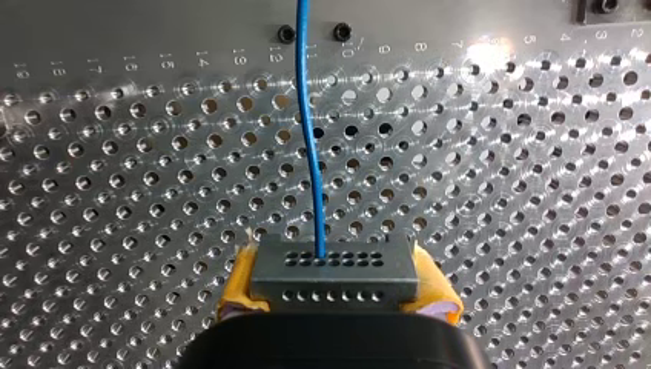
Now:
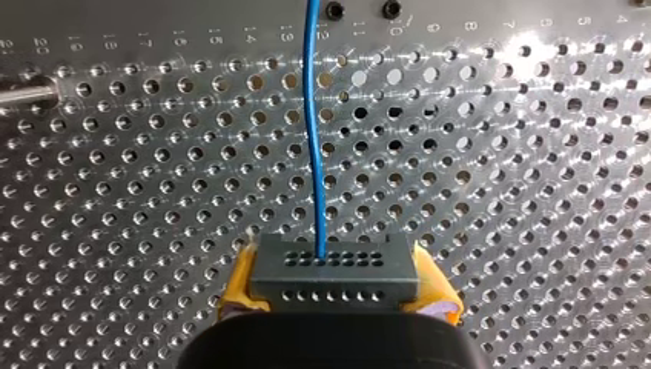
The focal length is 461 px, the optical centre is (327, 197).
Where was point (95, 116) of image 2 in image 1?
[46, 143]
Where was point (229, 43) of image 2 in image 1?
[181, 68]
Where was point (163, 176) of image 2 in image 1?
[119, 201]
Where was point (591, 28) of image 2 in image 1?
[537, 46]
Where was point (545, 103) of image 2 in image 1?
[496, 120]
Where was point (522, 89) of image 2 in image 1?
[473, 107]
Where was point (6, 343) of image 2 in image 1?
out of view
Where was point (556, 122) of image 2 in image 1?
[507, 137]
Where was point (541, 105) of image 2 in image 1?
[491, 121]
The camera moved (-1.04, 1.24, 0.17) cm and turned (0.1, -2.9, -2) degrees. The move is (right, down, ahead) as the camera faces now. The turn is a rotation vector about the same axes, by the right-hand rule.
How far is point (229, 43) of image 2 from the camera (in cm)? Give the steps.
Same point in image 1: (181, 68)
Lens distortion: small
Without the rotation = (181, 68) rotated by (-0.1, 2.9, 2) degrees = (211, 66)
Parallax in y = 66 - 43 = 23 px
Pixels from centre = 66 - 197 = -131 px
Depth = (focal length * move down - pixels from centre * move ahead) / parallax = (461 * 1.24 - (-131) * 0.17) / 23 = (571.64 - (-22.27)) / 23 = 593.91 / 23 = 25.8 cm
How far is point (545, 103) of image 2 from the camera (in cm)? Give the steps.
Same point in image 1: (496, 120)
Lens distortion: small
Without the rotation = (496, 120) rotated by (-0.1, 2.9, 2) degrees = (526, 126)
Parallax in y = 126 - 103 = 23 px
Pixels from centre = 126 - 197 = -71 px
Depth = (focal length * move down - pixels from centre * move ahead) / parallax = (461 * 1.24 - (-71) * 0.17) / 23 = (571.64 - (-12.07)) / 23 = 583.71 / 23 = 25.4 cm
